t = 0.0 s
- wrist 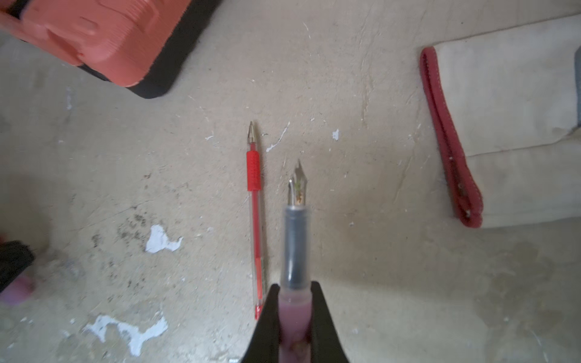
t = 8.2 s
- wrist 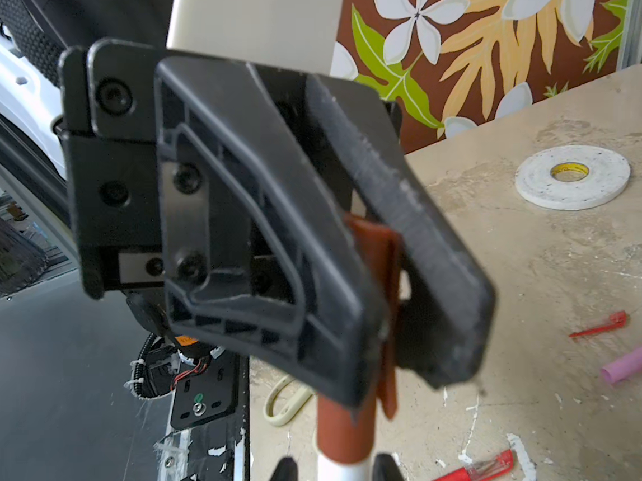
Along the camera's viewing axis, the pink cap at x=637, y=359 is 11.1 inches out.
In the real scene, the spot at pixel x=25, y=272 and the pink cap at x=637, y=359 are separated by 37.0 inches, point to point.
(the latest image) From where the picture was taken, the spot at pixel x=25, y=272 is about 29.4 inches away.
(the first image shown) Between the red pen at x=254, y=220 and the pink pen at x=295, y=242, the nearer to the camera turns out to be the pink pen.
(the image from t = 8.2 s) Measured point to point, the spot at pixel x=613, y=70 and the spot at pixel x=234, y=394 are 32.2 inches apart.
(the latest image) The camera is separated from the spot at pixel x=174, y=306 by 4.2 inches.
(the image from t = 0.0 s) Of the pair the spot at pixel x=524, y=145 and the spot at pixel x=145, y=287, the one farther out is the spot at pixel x=145, y=287.
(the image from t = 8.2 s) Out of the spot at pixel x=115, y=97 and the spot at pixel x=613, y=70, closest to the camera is the spot at pixel x=115, y=97.
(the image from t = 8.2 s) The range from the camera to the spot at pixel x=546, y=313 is 13.9 inches.
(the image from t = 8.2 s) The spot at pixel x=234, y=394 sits 15.5 inches from the camera.
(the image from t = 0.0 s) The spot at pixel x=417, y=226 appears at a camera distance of 5.7 inches.
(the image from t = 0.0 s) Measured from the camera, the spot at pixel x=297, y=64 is 7.1 inches away.
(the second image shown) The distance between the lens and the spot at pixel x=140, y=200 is 4.1 inches.
